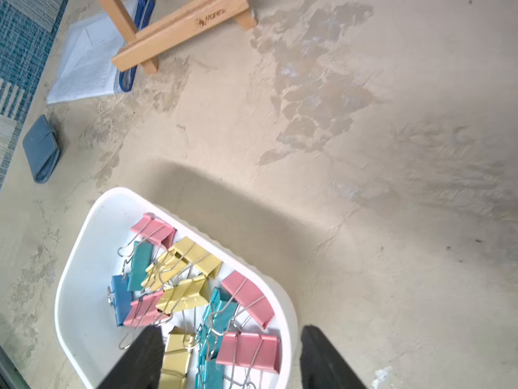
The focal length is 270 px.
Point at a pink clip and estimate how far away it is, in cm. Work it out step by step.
Position in the image: (239, 287)
Edges: (229, 275), (271, 319)
Size in pixels = sqrt((271 - 229)^2 + (319 - 275)^2) = 61 px
Actual size ≈ 5.2 cm
Distance from the camera = focal length * actual size / size in pixels = 270 * 5.2 / 61 = 23.0 cm
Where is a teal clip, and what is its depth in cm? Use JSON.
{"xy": [141, 257], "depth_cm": 30.9}
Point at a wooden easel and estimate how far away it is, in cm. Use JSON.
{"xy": [223, 3], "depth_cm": 27.9}
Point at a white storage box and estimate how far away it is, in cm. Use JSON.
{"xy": [89, 333], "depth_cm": 28.9}
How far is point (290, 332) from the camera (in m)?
0.177
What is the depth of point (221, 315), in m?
0.250
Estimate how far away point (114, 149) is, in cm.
40.3
